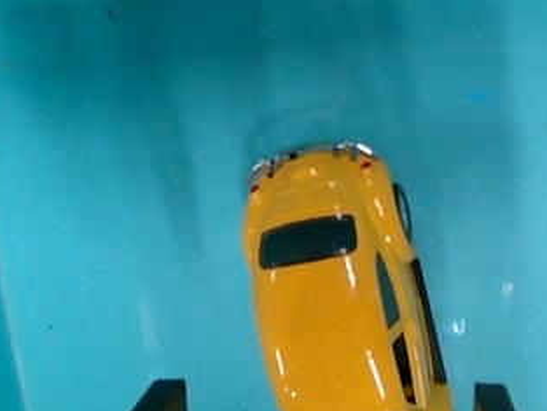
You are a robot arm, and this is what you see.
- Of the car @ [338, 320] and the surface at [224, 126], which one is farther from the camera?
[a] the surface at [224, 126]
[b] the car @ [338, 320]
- [a]
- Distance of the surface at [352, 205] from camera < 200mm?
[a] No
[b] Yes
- [b]
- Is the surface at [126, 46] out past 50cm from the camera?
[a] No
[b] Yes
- [a]
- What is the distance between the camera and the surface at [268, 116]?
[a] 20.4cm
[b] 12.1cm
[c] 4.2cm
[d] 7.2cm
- [a]
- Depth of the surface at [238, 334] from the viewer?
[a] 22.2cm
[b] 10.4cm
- [a]
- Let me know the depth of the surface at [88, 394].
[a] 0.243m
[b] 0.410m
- [a]
